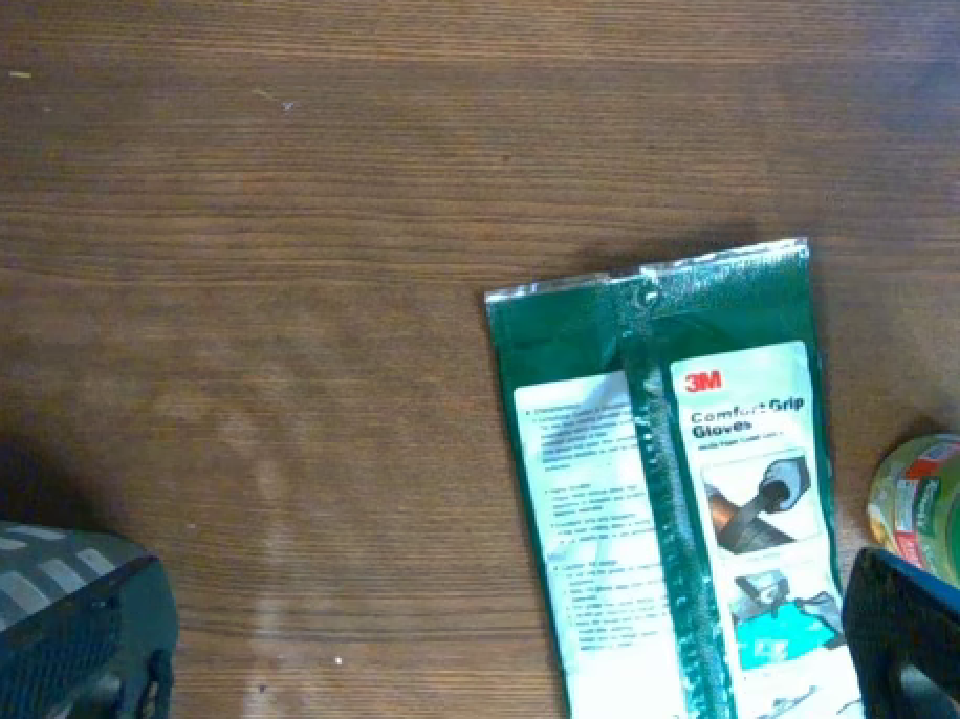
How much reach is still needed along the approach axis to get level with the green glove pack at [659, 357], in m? 0.197 metres
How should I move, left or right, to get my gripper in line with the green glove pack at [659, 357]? right
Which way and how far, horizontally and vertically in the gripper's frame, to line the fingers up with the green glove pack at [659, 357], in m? 0.064 metres right, 0.062 metres down
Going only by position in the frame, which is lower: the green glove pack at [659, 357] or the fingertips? the fingertips
